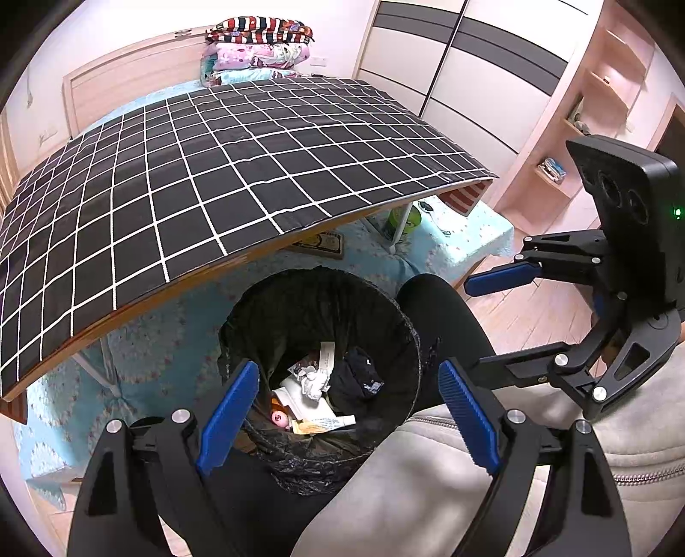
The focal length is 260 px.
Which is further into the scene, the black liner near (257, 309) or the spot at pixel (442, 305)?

The spot at pixel (442, 305).

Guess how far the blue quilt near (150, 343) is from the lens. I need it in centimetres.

35.9 centimetres.

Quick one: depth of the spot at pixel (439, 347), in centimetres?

37.6 centimetres.

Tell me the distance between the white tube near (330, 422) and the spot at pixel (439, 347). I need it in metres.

0.197 metres.

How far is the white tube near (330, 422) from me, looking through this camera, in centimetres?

35.0 centimetres.

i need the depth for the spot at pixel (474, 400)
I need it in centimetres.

8.0 centimetres.

